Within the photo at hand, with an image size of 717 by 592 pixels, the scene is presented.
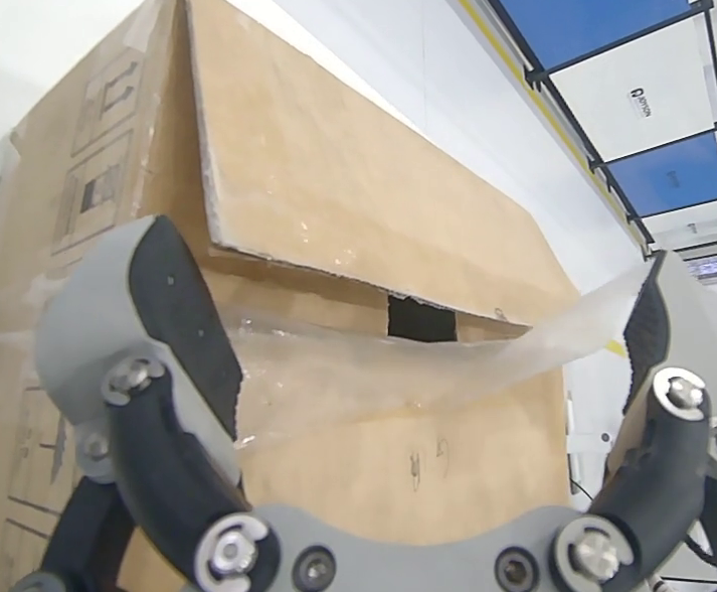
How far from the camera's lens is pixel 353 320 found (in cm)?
18.4

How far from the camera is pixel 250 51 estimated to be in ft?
0.54

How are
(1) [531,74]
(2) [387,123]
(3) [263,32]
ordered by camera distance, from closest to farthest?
1. (3) [263,32]
2. (2) [387,123]
3. (1) [531,74]

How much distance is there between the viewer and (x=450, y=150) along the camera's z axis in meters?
1.97

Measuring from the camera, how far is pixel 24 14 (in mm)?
267

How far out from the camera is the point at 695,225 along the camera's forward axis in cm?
455.1

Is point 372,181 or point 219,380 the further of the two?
point 372,181

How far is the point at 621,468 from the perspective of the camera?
0.249ft

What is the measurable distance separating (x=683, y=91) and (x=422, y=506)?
3.77 meters

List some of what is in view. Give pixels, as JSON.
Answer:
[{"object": "tape", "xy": [466, 358]}]

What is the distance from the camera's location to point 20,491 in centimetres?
15.3

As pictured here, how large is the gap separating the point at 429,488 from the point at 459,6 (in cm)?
259.7

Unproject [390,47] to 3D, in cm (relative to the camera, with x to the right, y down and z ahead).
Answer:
(11.6, -93.9, 172.2)

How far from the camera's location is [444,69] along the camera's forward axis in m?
2.03

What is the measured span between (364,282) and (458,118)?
213.2cm

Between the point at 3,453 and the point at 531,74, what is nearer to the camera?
the point at 3,453

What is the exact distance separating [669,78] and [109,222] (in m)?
3.68

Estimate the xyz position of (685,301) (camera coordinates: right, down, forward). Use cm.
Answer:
(7.0, 0.2, 9.6)
